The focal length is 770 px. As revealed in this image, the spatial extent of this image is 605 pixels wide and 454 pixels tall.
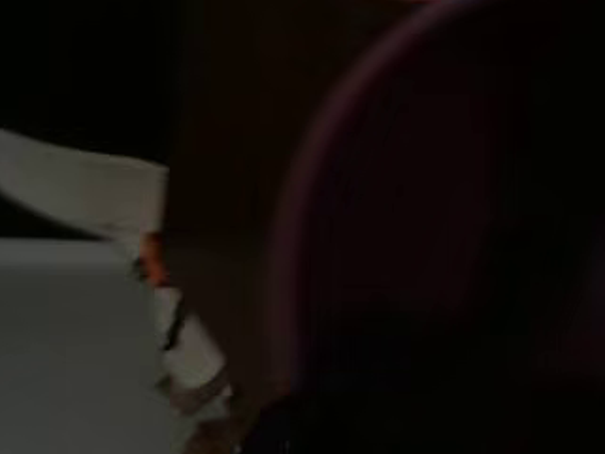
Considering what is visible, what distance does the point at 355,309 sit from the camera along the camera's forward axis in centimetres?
12.5

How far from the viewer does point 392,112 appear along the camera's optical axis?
0.114m

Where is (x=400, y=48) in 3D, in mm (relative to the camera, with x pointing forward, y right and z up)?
(108, 14, 24)

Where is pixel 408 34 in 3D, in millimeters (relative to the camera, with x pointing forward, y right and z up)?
(107, 14, 26)

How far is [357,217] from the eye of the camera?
122mm

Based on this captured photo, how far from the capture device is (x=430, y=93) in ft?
0.371

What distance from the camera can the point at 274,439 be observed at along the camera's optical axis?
88 mm

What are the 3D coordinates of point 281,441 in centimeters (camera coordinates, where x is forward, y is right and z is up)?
(8.8, -0.2, -2.5)

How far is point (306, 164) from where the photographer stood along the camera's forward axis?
11.7cm

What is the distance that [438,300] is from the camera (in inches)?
5.05

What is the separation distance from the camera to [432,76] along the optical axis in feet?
0.363

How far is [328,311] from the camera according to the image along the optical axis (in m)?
0.127
